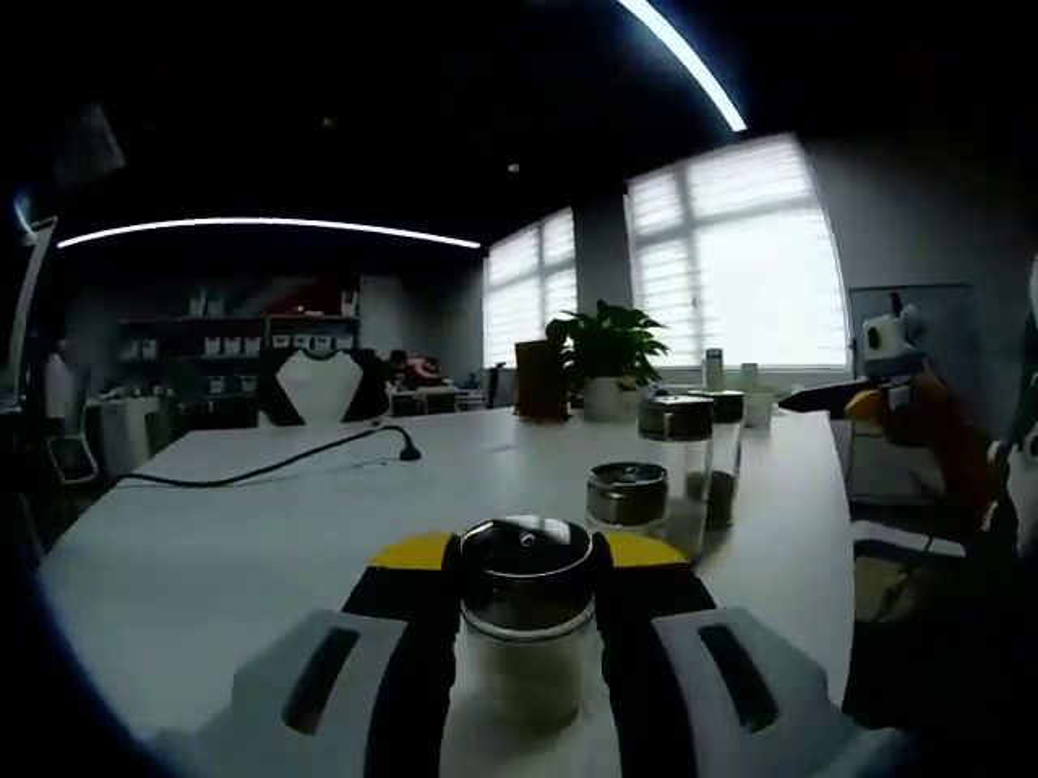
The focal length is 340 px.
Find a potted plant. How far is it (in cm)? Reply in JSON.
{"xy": [607, 347], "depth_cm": 100.5}
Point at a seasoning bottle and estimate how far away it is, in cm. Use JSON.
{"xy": [675, 422], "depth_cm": 20.8}
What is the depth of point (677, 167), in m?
2.312
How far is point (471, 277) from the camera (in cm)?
484.8
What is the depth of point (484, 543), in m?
0.104
